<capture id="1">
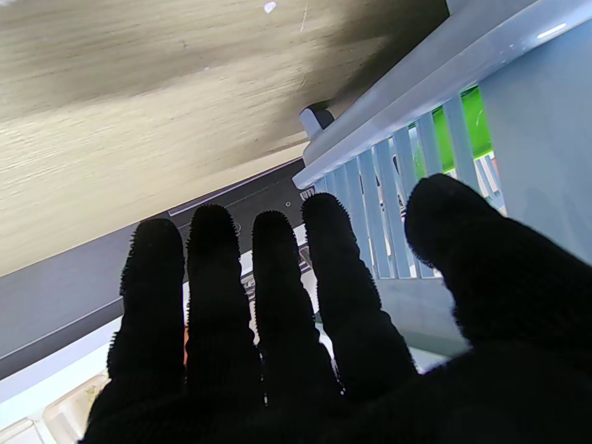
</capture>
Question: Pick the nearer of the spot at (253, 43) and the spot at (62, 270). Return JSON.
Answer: {"value": "spot at (253, 43)"}

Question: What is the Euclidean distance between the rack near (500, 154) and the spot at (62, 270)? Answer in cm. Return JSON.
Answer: {"value_cm": 53.5}

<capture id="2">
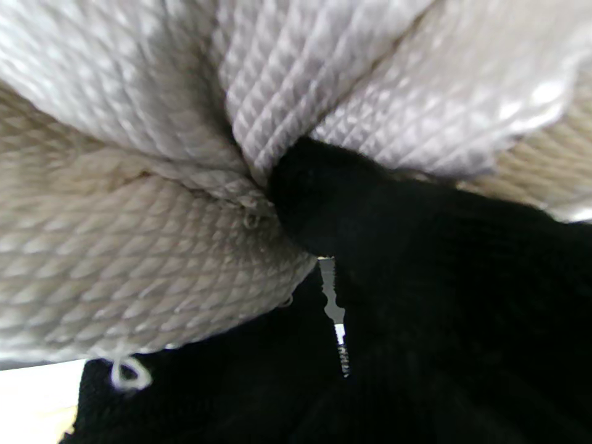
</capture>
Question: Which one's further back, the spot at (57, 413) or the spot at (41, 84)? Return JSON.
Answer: {"value": "spot at (57, 413)"}

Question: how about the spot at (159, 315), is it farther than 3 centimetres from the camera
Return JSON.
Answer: {"value": true}

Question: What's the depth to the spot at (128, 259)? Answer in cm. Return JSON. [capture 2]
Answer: {"value_cm": 6.2}

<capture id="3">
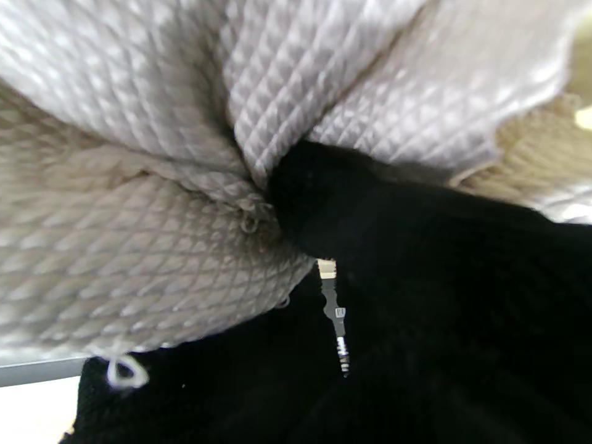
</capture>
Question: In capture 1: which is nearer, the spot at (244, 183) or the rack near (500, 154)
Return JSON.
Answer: {"value": "rack near (500, 154)"}

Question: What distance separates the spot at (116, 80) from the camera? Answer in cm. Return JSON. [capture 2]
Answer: {"value_cm": 6.1}

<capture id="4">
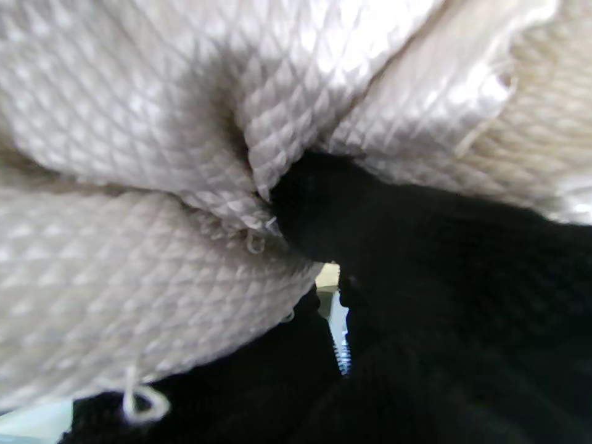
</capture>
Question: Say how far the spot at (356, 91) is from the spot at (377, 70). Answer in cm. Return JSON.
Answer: {"value_cm": 0.6}

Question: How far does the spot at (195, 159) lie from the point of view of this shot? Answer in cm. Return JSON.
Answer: {"value_cm": 6.8}

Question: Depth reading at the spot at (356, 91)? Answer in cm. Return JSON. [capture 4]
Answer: {"value_cm": 7.0}

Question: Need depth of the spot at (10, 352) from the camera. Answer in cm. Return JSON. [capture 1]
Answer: {"value_cm": 43.1}

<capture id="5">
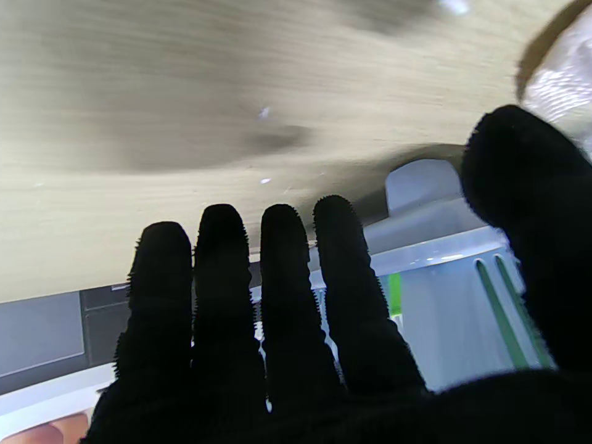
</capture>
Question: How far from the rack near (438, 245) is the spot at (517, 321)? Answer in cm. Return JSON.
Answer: {"value_cm": 6.1}

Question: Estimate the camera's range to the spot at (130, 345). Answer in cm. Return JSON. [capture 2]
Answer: {"value_cm": 6.4}

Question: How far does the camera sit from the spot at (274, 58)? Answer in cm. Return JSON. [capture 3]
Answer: {"value_cm": 6.6}

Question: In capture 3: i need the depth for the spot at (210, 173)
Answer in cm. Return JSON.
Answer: {"value_cm": 7.5}

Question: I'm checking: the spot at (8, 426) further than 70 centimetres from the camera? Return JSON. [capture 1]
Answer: {"value": false}

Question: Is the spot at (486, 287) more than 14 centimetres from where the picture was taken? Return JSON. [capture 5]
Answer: {"value": true}

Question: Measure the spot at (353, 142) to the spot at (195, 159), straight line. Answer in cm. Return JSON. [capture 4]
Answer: {"value_cm": 3.4}

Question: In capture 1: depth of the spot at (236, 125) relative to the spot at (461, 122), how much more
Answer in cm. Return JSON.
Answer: {"value_cm": 10.7}

